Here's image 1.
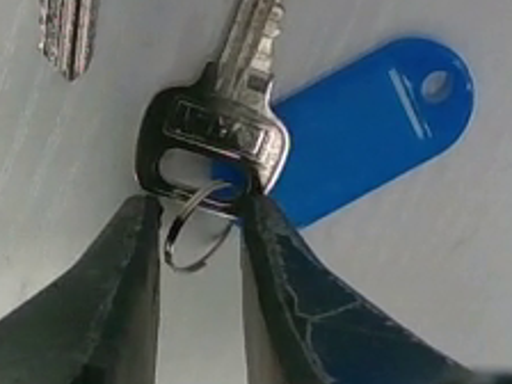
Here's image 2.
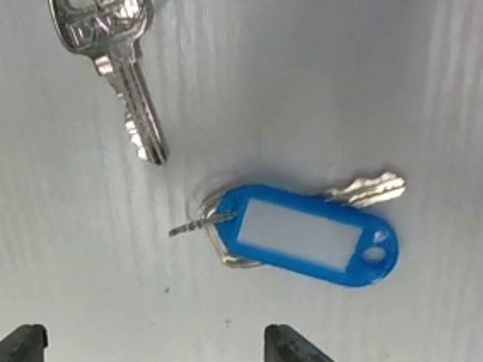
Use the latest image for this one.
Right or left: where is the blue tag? right
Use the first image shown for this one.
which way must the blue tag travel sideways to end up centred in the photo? left
